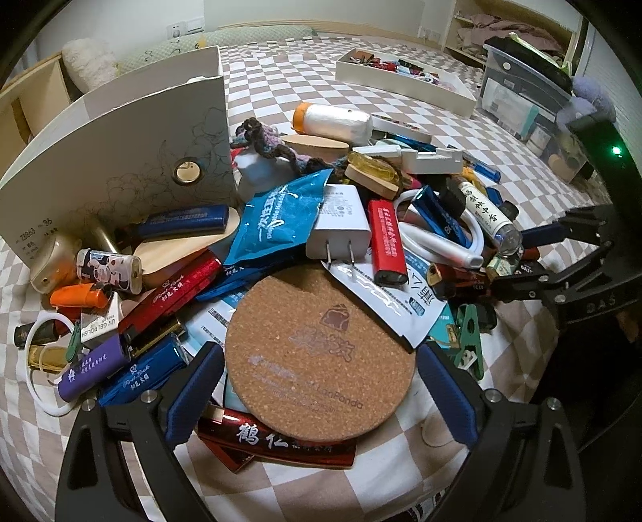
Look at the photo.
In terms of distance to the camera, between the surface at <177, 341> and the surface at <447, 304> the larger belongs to the surface at <447, 304>.
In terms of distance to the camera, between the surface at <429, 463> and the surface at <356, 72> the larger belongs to the surface at <356, 72>.
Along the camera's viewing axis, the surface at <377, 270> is 5.1in out.
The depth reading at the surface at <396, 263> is 5.2in.
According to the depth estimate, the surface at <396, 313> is 4.8in from the camera.
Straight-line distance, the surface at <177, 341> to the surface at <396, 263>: 5.1in.
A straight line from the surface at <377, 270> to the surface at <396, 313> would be 1.0in long.
